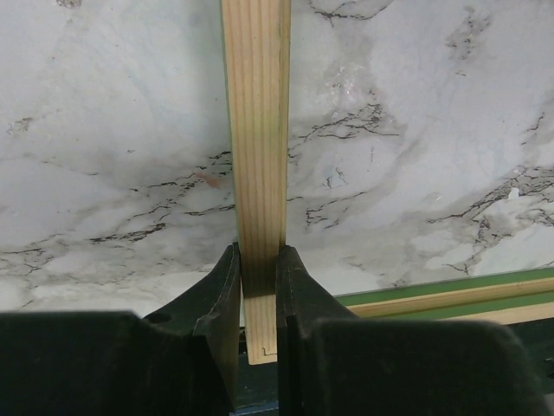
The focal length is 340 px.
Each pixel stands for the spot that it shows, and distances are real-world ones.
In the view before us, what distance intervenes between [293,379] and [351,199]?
102mm

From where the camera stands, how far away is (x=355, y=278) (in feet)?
0.584

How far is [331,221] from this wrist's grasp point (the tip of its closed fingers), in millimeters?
34

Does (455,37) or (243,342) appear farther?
(243,342)

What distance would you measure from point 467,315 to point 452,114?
0.113 meters

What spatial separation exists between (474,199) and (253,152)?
114mm

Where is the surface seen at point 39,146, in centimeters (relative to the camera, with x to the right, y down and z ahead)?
(-8.1, -2.2, 11.3)

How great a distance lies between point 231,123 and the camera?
0.354 ft

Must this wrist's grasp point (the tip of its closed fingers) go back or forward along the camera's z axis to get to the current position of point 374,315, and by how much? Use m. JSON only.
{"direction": "forward", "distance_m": 0.032}

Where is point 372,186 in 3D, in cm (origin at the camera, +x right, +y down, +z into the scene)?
(4.0, -1.1, 14.7)

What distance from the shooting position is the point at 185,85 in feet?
0.363

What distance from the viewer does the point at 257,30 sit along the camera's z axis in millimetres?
95

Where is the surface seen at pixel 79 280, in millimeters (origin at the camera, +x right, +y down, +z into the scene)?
(-88, 30, 148)

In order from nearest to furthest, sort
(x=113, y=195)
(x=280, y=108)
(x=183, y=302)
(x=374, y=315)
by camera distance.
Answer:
1. (x=183, y=302)
2. (x=280, y=108)
3. (x=113, y=195)
4. (x=374, y=315)

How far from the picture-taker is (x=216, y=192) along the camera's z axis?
0.444 ft

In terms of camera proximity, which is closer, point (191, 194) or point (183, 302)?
point (183, 302)

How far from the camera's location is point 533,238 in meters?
0.186

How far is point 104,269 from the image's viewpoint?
0.147m

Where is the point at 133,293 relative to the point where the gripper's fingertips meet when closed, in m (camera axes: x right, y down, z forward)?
(-0.062, 0.019, 0.008)

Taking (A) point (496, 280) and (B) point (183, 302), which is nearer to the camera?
(B) point (183, 302)

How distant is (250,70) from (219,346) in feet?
0.249

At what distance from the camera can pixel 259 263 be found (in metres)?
0.137

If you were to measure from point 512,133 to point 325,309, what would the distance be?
0.406 feet

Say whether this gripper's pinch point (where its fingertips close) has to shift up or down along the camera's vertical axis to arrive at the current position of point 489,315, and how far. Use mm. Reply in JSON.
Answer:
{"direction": "down", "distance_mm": 39}

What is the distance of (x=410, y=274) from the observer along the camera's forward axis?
18.4 centimetres

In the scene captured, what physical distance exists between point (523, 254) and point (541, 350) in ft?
0.412

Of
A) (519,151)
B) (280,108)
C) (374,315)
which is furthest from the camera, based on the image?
(374,315)
